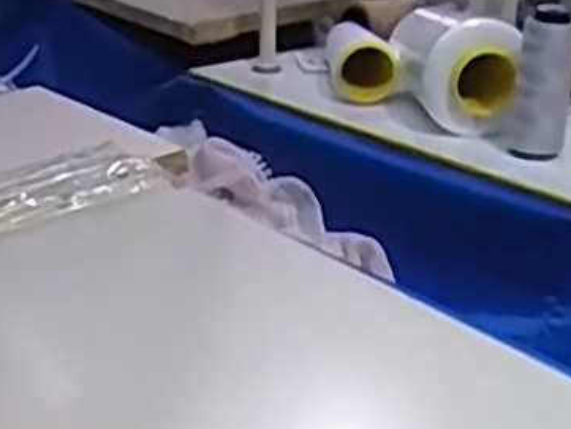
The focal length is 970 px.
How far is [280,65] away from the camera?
984 mm

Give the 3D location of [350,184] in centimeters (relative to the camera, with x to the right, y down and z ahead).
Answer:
(5.3, -2.5, 80.0)

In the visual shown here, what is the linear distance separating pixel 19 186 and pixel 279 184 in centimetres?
25.3

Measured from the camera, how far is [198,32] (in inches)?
39.54

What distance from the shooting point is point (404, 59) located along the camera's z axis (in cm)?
86.0

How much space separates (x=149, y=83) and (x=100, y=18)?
0.126 metres

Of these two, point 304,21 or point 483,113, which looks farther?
point 304,21

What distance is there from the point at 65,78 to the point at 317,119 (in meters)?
0.447

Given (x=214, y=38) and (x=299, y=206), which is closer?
(x=299, y=206)

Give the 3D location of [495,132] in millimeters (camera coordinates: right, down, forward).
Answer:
(171, -67, 797)

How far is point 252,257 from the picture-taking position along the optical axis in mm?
569

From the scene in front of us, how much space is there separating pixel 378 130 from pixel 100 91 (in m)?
0.447

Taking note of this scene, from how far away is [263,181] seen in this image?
33.54 inches

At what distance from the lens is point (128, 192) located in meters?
0.656

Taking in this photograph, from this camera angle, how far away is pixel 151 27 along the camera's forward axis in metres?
1.051

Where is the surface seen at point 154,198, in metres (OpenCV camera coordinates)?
(-0.086, -0.010, 0.634)

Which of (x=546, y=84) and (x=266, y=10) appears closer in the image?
(x=546, y=84)

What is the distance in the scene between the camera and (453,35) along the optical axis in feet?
2.495

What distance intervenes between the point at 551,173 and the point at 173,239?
342mm

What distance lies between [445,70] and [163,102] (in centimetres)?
34.8

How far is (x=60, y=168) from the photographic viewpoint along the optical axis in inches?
26.91

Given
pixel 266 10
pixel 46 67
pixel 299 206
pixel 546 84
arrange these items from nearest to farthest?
pixel 546 84 < pixel 299 206 < pixel 266 10 < pixel 46 67

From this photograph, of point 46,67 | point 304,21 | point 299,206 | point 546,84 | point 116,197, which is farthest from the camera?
point 46,67
